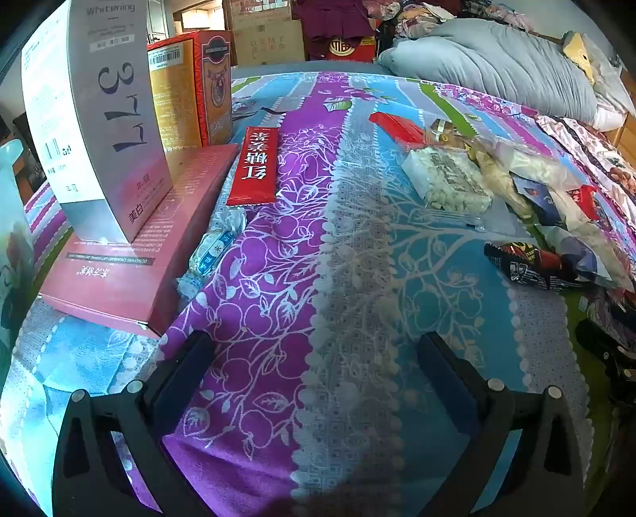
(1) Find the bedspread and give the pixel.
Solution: (278, 278)
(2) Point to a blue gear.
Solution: I can't answer that: there isn't a blue gear in the photo.
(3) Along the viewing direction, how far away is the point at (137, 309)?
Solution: 8.9 cm, roughly.
